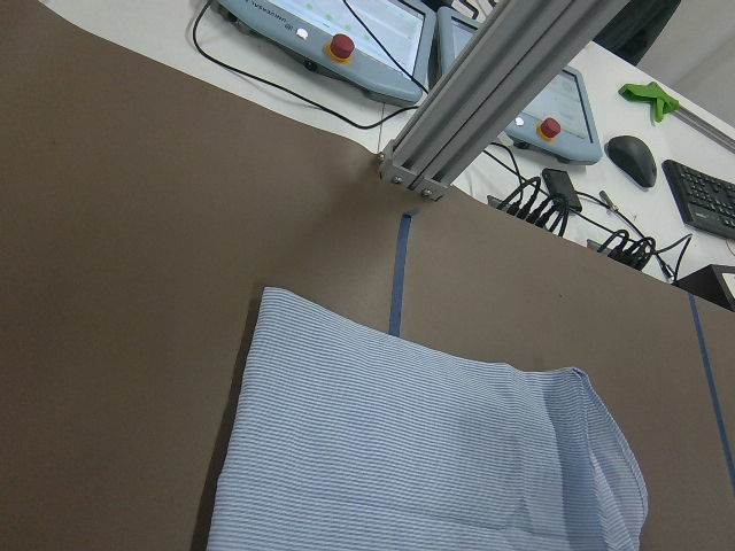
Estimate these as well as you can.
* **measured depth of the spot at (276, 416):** 34.6 cm.
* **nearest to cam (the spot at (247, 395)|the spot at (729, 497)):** The spot at (247, 395).
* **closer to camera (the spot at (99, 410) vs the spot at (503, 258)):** The spot at (99, 410).
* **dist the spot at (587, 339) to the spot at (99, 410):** 43.8 cm.
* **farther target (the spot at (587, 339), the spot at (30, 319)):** The spot at (587, 339).
